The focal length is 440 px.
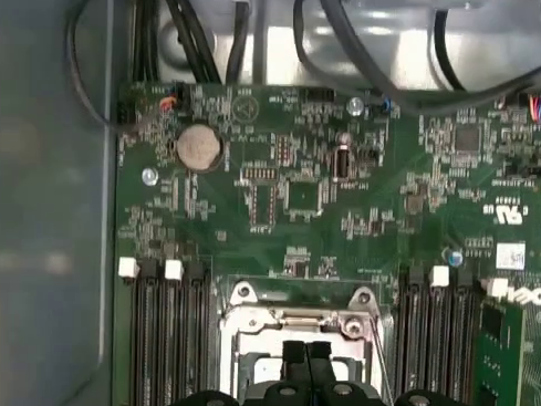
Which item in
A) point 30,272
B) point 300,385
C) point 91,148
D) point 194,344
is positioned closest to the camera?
point 300,385

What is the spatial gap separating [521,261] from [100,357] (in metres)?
0.20

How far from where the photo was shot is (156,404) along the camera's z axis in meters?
0.21

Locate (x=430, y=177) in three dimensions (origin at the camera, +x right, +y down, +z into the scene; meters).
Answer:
(0.074, -0.012, 0.199)

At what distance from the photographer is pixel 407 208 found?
19.9 cm

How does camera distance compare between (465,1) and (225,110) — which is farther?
(225,110)

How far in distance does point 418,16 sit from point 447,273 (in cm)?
12.3

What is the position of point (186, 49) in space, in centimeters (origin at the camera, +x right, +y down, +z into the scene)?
(-4.1, -7.5, 21.1)

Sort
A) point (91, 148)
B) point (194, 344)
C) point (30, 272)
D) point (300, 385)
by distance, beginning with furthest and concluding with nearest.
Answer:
1. point (194, 344)
2. point (91, 148)
3. point (30, 272)
4. point (300, 385)

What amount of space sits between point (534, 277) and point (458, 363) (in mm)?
53

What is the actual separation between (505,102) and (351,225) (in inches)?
3.53

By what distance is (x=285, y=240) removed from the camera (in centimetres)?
20.5

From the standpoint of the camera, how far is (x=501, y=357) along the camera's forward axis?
6.96 inches

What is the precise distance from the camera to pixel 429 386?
20.2 centimetres

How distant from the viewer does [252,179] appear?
20.4 centimetres

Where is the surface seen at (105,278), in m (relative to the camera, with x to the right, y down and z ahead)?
(-0.076, 0.035, 0.205)

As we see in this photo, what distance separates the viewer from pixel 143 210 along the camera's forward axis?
20.9cm

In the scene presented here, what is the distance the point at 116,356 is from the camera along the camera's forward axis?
211 millimetres

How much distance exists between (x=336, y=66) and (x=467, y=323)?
0.13 meters

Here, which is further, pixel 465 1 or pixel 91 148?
pixel 91 148

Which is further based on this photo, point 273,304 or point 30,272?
point 273,304

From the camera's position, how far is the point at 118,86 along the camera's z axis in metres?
0.21

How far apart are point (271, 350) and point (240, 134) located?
10.0 centimetres
